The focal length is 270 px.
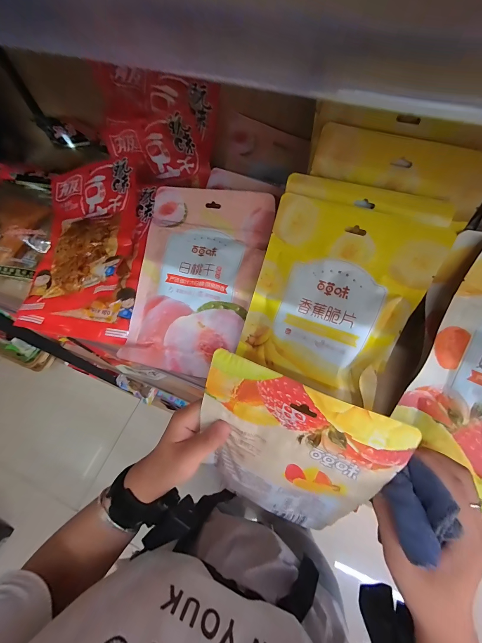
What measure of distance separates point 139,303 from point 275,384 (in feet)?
0.752

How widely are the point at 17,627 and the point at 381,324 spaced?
1.359 ft

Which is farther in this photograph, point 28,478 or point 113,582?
point 28,478

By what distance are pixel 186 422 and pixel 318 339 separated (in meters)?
0.165

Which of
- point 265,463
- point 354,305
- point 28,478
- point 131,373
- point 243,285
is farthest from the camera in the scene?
point 28,478

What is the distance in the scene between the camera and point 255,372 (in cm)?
22.0

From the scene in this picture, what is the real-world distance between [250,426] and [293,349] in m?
0.101

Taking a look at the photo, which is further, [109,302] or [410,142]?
[109,302]

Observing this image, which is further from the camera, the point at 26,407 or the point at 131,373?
the point at 26,407

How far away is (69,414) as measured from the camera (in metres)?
1.654

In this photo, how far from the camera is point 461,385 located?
0.904 ft

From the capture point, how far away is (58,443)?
1.662m

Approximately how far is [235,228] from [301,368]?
0.201m

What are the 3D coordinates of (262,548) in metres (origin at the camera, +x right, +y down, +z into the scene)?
(0.030, 0.318, 0.373)

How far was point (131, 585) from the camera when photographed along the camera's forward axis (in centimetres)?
25.0

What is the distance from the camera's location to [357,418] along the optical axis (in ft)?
0.667

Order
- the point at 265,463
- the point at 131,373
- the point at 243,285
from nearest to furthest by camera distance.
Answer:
the point at 265,463 → the point at 243,285 → the point at 131,373

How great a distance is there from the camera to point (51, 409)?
5.360 feet

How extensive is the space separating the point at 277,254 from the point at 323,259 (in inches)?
2.05

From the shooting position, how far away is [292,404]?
21.6cm

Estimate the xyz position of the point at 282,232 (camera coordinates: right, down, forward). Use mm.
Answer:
(47, -101, 306)

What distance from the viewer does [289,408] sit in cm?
21.9

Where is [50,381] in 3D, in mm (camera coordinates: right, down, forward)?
(-1120, 356, 1573)
